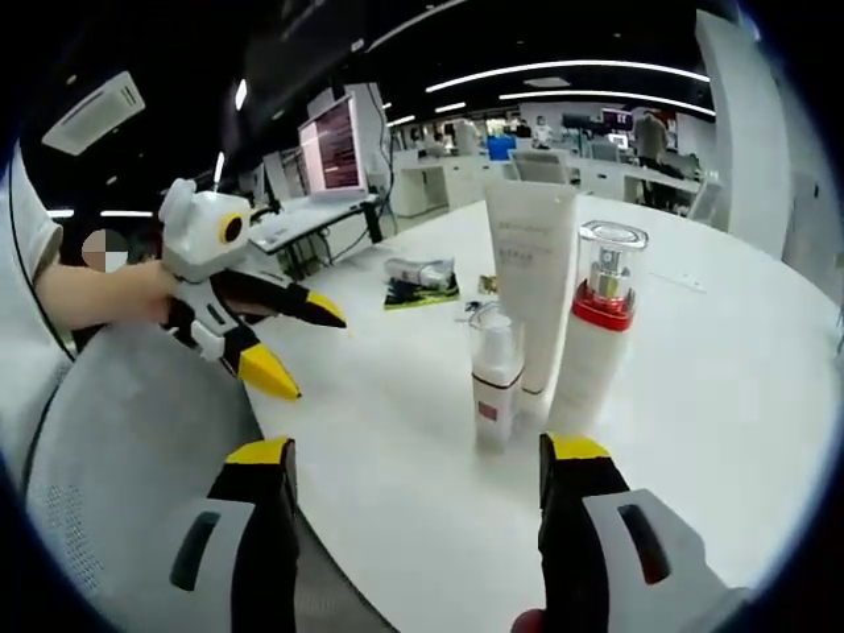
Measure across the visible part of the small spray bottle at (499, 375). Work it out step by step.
Physical size ≈ 3.1 cm
Endpoints: (472, 377), (521, 374)
Size in pixels = sqrt((521 - 472)^2 + (377 - 374)^2) = 49 px
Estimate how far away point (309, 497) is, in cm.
19.1
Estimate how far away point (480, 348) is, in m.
0.16
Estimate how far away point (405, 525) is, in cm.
16.5
